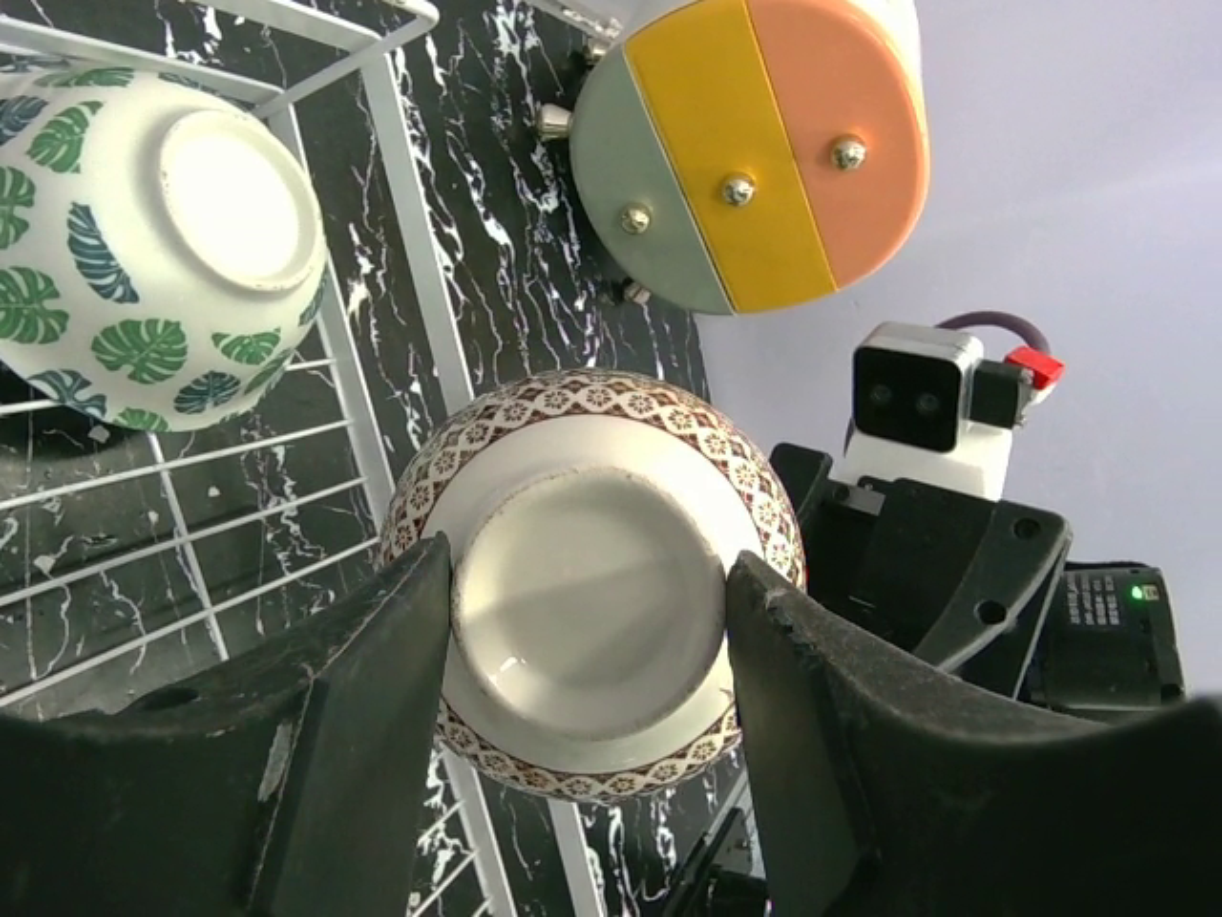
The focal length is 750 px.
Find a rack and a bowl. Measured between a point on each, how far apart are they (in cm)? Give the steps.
Rack: pixel (371, 56), depth ≈ 26.7 cm
Bowl: pixel (163, 247), depth ≈ 20.3 cm
Difference across the image ≈ 9.5 cm
Depth difference = 26.7 − 20.3 = 6.4 cm
Total distance = √(difference across the image² + depth difference²) = √(9.5² + 6.4²) = 11.5 cm
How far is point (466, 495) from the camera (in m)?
0.157
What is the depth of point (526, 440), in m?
0.160
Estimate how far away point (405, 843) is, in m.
0.111
